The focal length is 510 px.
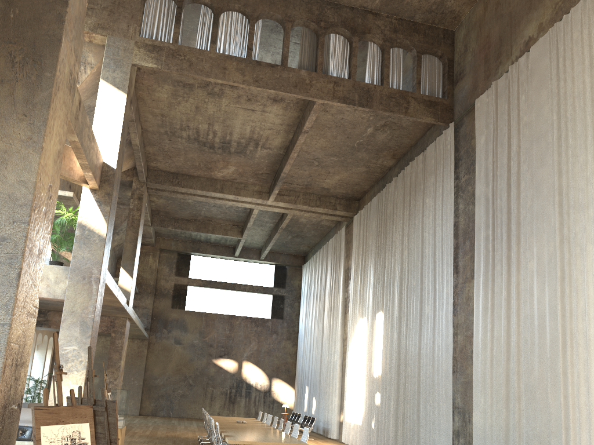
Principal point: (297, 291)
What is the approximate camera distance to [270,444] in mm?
9978

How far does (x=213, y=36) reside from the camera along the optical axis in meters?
12.1

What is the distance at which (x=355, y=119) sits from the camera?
14.3m

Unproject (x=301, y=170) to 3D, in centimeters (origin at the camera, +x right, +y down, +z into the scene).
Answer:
(17, -424, 1780)

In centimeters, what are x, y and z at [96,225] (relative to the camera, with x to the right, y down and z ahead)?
(-423, -138, 1074)

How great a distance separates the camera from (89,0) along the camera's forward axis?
11566 mm

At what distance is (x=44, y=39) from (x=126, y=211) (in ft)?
60.6

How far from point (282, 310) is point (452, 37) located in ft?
57.7

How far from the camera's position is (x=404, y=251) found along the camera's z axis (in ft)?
49.3

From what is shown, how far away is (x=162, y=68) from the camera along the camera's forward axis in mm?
11668

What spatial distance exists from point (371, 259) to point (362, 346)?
3.04m

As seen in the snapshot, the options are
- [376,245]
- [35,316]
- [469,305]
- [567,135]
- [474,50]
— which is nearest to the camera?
[35,316]

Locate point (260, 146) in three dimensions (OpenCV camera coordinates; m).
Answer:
(-1.16, -4.63, 16.27)

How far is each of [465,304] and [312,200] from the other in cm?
963

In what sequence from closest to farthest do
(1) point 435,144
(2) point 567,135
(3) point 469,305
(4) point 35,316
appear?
(4) point 35,316 → (2) point 567,135 → (3) point 469,305 → (1) point 435,144

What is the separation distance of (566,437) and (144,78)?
12.3 meters

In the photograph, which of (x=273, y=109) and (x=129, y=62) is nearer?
(x=129, y=62)

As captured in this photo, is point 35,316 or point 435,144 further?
point 435,144

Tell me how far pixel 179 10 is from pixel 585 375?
11.5 metres

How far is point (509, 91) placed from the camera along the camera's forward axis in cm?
1053

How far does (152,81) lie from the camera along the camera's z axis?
43.3 ft

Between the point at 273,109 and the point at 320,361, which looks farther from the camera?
the point at 320,361

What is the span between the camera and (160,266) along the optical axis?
2749cm
